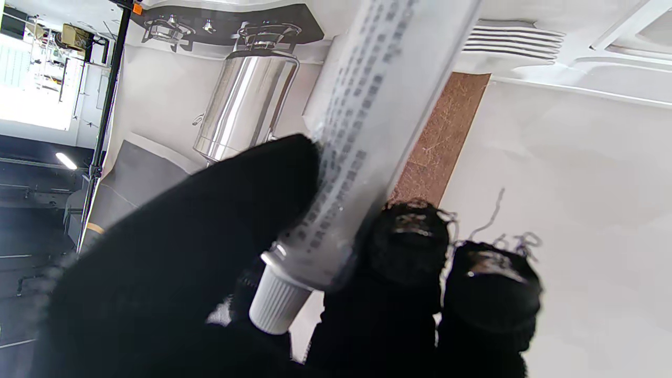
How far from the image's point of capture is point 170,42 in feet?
2.559

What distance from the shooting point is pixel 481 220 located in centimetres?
38.6

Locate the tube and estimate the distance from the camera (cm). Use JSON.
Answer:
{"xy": [363, 130], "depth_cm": 9.3}

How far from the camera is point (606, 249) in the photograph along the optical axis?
0.323 meters

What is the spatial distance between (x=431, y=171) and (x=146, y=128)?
0.823m

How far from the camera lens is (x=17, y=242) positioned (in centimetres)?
360.5

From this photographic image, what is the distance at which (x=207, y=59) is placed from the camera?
71.2 centimetres

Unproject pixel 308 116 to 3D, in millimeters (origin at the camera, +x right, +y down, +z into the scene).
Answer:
(-35, -141, 487)

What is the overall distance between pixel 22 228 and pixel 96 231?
444.0 cm

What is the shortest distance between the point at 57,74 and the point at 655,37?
6893mm

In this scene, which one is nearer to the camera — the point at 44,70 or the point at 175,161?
the point at 175,161

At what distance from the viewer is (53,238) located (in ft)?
12.703

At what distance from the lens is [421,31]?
0.089 m

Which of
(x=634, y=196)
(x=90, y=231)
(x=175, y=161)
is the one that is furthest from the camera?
(x=90, y=231)

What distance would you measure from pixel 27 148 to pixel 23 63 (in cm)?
133.8

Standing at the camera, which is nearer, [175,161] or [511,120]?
[511,120]

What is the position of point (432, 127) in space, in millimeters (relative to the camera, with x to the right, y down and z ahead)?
(150, -105, 415)

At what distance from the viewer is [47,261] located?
3547 millimetres
